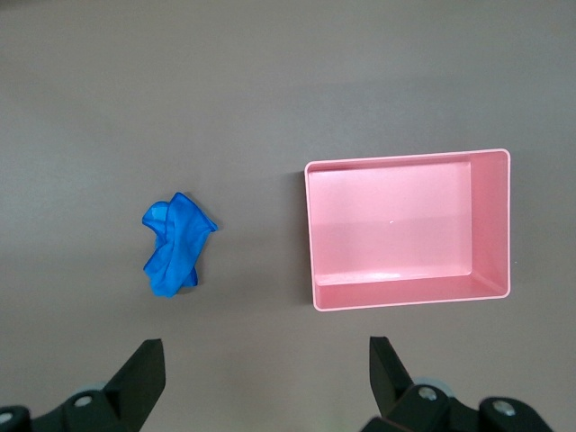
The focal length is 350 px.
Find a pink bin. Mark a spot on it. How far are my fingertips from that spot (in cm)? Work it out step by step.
Where the fingertips would meet: at (267, 344), depth ~ 16.4 cm
Pink bin: at (409, 229), depth ~ 64.4 cm
Forward = object depth - fingertip depth = 64.4 - 16.4 = 48.0 cm
Right of the fingertips ~ 23.1 cm
Down from the fingertips ~ -3.7 cm
Distance = sqrt(forward**2 + right**2 + down**2) = sqrt(48.0**2 + 23.1**2 + (-3.7)**2) = 53.4 cm
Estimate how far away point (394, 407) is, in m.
0.10
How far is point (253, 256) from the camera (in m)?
0.65
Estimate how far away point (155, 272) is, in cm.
62.7
